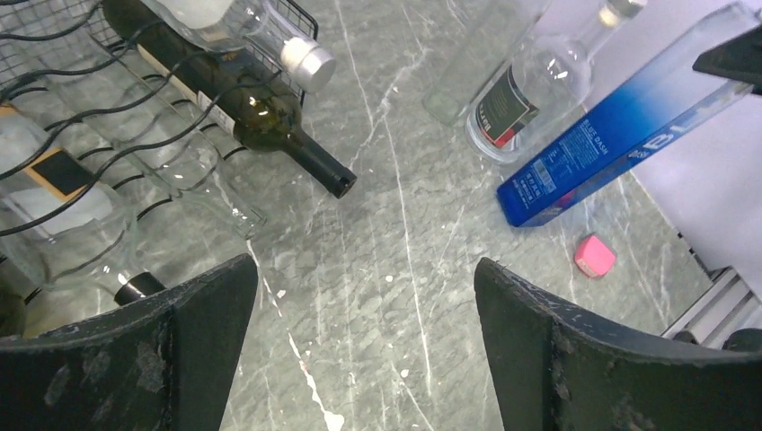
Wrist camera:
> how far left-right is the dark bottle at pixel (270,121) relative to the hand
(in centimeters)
10.0 centimeters left
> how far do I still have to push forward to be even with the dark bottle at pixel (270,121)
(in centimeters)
Roughly 22.0 centimeters
